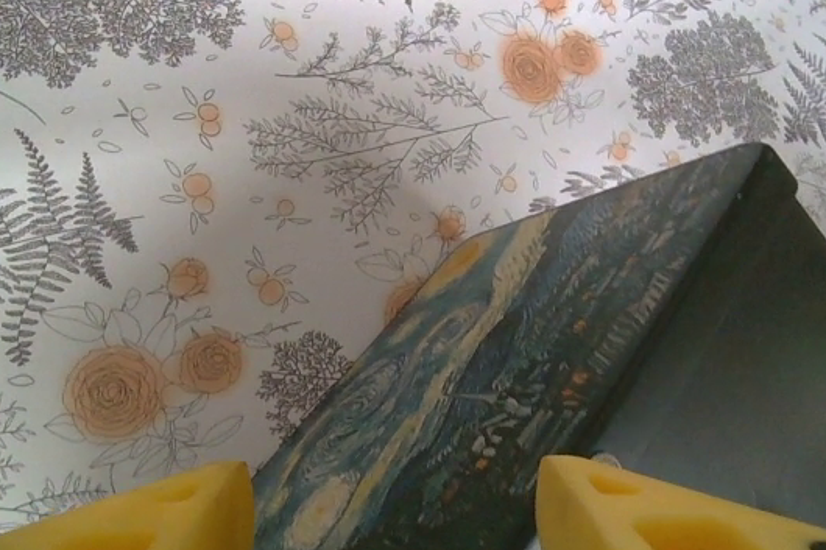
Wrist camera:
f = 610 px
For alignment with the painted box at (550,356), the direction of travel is right.
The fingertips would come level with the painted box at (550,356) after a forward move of 0.066 m.
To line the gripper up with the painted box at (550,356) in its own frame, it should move 0.043 m to the right and 0.022 m down.
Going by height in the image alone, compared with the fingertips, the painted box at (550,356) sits higher.
